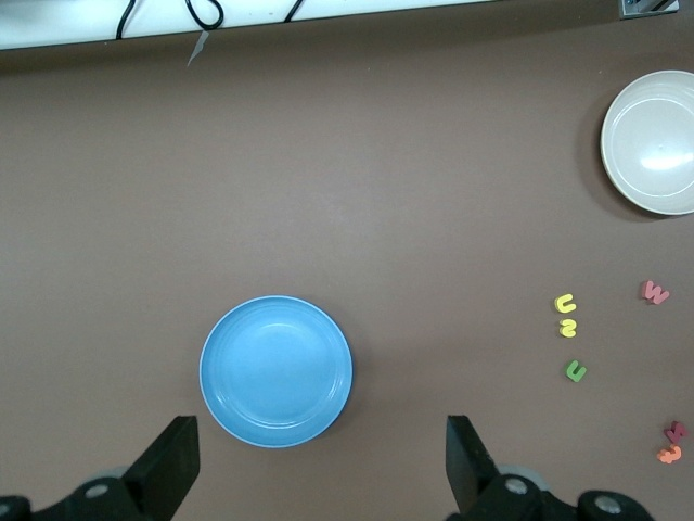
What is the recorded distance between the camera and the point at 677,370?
1.916 feet

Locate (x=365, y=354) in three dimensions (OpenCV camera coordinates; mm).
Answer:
(21, 121, 571)

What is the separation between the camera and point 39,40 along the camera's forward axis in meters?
0.555

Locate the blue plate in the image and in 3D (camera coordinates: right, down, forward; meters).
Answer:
(277,372), at (-0.098, 0.144, 0.563)

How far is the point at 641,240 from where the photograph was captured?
23.05 inches

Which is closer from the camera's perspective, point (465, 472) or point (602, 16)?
point (465, 472)

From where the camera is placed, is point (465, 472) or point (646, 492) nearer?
point (465, 472)

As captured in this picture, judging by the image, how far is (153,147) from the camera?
56.7 centimetres

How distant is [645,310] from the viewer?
58.4cm

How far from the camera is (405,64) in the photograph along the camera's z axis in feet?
1.896

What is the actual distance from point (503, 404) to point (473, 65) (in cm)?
47.0

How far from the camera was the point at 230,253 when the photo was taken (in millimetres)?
568

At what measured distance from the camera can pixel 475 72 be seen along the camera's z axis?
58.1cm

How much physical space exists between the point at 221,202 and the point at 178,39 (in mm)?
231

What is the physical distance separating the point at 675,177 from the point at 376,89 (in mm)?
433

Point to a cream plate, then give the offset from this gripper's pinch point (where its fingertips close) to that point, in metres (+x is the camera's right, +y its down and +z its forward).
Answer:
(651,142), offset (0.430, -0.233, 0.416)

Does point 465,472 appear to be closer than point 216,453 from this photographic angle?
Yes

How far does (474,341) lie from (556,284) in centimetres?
14.0

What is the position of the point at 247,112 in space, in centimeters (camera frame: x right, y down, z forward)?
(-14.0, -20.8, 57.1)
